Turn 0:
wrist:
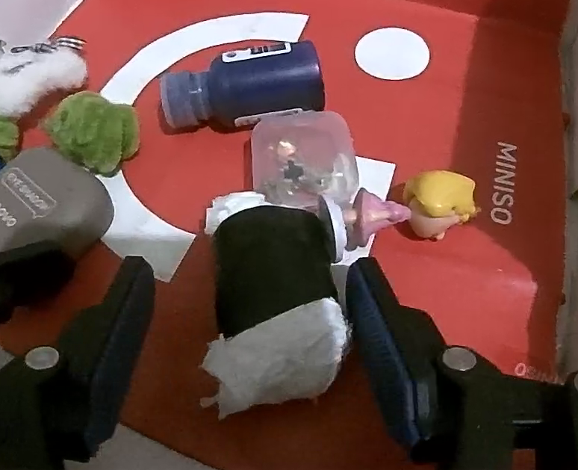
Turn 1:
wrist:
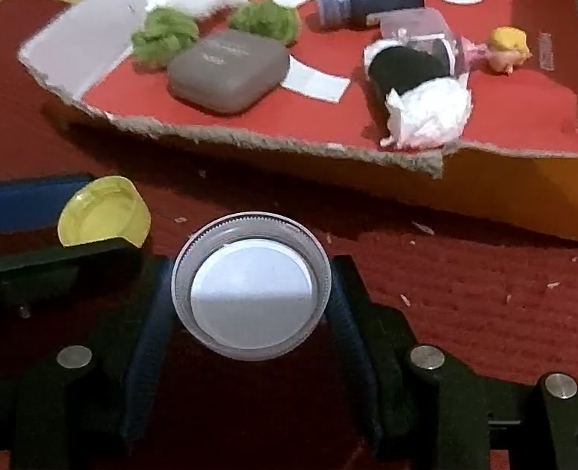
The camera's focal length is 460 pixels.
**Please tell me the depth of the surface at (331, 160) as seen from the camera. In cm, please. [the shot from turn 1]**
14.1 cm

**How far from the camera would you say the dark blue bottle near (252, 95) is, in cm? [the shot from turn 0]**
15.0 cm

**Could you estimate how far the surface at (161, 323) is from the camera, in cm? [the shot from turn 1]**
9.7 cm

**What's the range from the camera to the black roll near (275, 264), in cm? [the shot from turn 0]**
11.4 cm

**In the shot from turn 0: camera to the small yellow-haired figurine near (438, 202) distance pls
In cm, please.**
12.6 cm

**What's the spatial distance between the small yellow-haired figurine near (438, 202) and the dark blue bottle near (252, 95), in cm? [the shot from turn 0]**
7.1 cm

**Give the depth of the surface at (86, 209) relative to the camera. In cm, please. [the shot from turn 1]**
14.5 cm

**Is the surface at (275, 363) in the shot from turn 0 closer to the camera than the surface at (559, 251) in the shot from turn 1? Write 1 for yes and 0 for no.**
1

